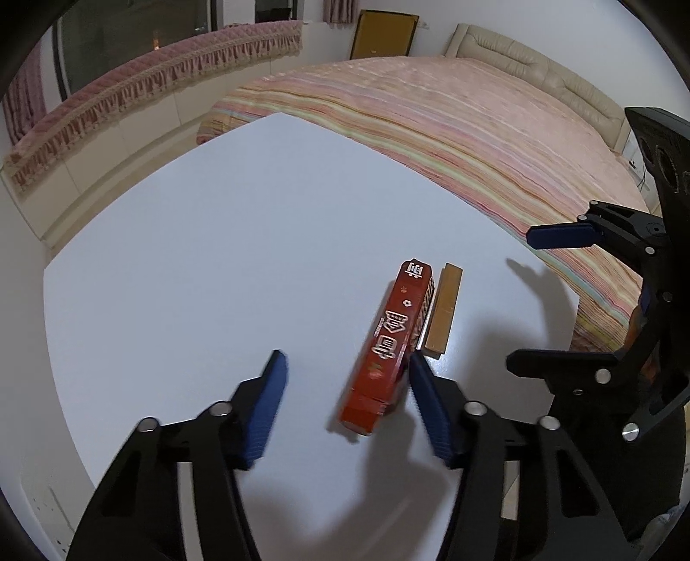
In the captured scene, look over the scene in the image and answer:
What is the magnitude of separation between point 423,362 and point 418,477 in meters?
0.06

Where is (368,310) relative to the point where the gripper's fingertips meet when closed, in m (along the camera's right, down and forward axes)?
(0.011, -0.025, 0.014)

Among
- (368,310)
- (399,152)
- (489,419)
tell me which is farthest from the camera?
(399,152)

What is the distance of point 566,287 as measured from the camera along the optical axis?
0.17 m

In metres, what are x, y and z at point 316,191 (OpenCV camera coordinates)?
(-0.024, -0.077, 0.193)

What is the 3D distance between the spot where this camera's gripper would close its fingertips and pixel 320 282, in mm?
48

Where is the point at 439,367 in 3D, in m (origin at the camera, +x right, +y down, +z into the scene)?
(0.048, 0.040, 0.130)

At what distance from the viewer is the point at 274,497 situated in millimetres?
90

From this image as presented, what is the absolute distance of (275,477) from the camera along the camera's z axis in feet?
0.31

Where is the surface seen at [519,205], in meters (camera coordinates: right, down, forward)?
(0.294, -0.149, 0.368)

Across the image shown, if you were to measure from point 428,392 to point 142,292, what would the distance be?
0.574 ft

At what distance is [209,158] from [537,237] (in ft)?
0.98

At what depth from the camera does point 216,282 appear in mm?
145

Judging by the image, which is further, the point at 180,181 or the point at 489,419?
the point at 180,181

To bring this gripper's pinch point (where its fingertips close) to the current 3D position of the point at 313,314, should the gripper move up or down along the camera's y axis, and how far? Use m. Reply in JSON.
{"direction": "up", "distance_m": 0.023}

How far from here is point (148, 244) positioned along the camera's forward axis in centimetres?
15.6

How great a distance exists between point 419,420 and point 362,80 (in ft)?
2.80

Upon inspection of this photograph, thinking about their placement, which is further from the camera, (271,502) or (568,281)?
(568,281)

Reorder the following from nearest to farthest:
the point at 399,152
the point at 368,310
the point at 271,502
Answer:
the point at 271,502
the point at 368,310
the point at 399,152

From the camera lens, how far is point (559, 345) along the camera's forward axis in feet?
0.46

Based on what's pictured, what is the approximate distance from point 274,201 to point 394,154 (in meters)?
0.32

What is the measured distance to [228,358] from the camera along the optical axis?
12.3 cm

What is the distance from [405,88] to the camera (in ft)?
1.95

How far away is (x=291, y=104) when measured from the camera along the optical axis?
49.9 centimetres

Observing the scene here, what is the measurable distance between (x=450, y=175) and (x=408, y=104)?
0.946 feet

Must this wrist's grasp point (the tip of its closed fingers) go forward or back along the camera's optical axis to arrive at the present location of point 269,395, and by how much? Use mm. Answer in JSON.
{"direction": "back", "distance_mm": 40}

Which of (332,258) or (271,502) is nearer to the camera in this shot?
(271,502)
